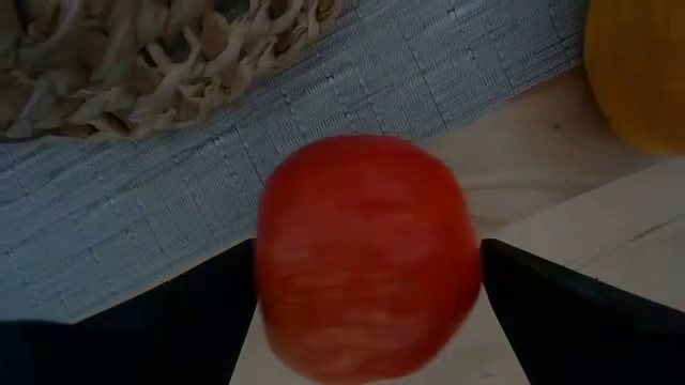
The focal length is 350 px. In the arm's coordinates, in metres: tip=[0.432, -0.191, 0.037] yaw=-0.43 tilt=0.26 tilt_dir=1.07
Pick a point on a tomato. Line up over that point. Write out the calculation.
Tomato: at (367, 257)
Spot straight below the gripper: (377, 256)
Gap right in the image ≈ -0.004 m
Gap up in the image ≈ 0.007 m
Image right, in the arm's axes = (cos(yaw), sin(yaw)) = (cos(-0.43), sin(-0.43)) = (0.909, -0.417)
Image up, in the arm's axes = (-sin(yaw), cos(yaw)) = (0.417, 0.909)
Move = gap right × image right + gap up × image up = -0.004 × (0.909, -0.417) + 0.007 × (0.417, 0.909) = (-0.001, 0.008) m
Target = tip + move = (0.432, -0.191) + (-0.001, 0.008) = (0.431, -0.183) m
Distance to move = √((-0.001)² + 0.008²) = 0.008 m
Lined up before the move (within 0.02 m)? 0.008 < 0.02, so yes
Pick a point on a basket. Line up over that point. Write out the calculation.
Basket: at (122, 67)
Spot straight below the gripper: (377, 256)
Gap right in the image ≈ -0.062 m
Gap up in the image ≈ 0.052 m
Image right, in the arm's axes = (cos(yaw), sin(yaw)) = (cos(-0.43), sin(-0.43)) = (0.909, -0.417)
Image up, in the arm's axes = (-sin(yaw), cos(yaw)) = (0.417, 0.909)
Move = gap right × image right + gap up × image up = -0.062 × (0.909, -0.417) + 0.052 × (0.417, 0.909) = (-0.035, 0.073) m
Target = tip + move = (0.432, -0.191) + (-0.035, 0.073) = (0.397, -0.118) m
Distance to move = √((-0.035)² + 0.073²) = 0.081 m
Lined up before the move (within 0.02 m)? 0.081 ≥ 0.02, so no
